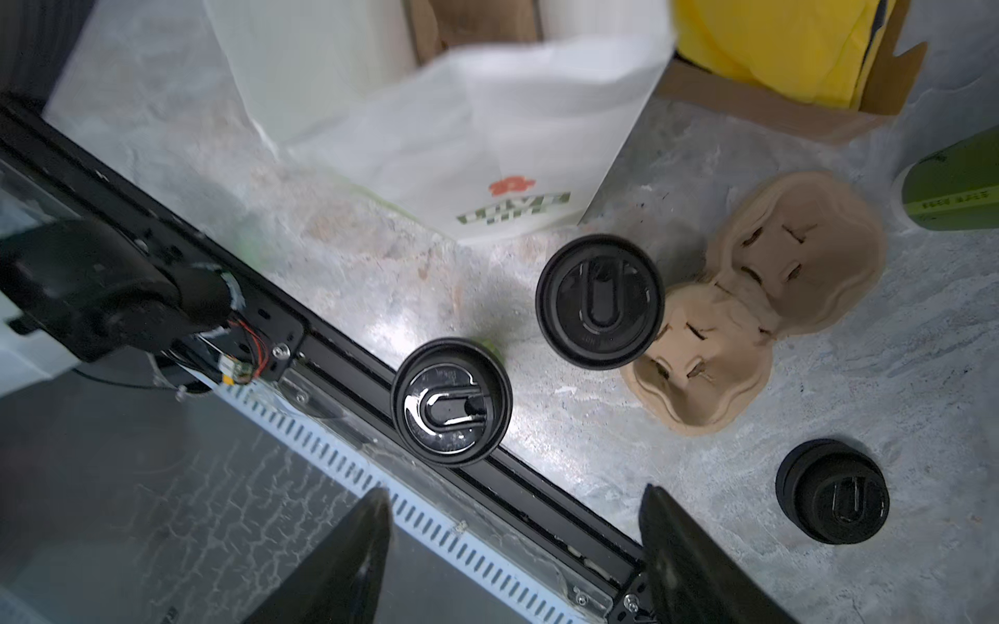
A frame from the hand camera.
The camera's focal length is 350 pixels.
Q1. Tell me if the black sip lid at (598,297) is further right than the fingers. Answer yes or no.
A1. yes

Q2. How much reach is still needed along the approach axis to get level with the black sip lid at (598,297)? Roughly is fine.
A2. 15 centimeters

